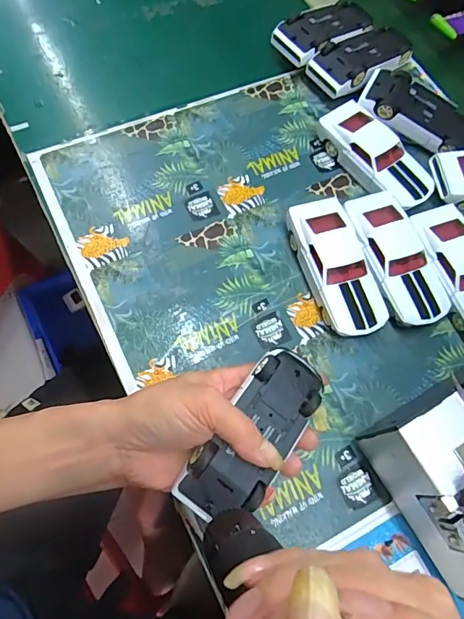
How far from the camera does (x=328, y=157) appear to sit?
1.522 feet

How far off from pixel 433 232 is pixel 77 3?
18.99 inches

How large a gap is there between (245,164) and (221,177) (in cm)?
3.0

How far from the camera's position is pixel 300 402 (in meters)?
0.321

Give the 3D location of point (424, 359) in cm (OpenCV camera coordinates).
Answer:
(16.9, 4.4, 39.7)

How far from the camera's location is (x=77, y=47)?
0.493 metres

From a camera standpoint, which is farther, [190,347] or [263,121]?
[263,121]

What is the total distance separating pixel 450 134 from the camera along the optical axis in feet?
1.502

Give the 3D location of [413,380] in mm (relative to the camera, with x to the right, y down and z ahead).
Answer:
(156, 61, 388)

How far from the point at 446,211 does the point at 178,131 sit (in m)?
0.277

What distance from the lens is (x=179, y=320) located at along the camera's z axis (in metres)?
0.386

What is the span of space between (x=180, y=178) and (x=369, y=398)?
27.2 cm

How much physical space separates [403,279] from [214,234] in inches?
6.90

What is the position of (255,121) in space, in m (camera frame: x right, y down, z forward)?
(0.025, -0.203, 0.475)

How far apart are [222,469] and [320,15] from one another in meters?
0.490

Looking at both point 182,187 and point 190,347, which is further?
point 182,187

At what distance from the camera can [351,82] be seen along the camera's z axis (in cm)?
46.5

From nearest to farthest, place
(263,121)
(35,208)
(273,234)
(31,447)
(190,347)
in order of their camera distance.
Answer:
1. (31,447)
2. (190,347)
3. (273,234)
4. (263,121)
5. (35,208)

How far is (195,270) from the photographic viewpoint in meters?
0.406

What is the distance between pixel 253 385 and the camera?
1.034ft

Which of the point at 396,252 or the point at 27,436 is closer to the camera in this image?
the point at 27,436

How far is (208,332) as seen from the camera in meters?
0.386

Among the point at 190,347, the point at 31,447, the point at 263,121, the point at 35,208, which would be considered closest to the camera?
the point at 31,447
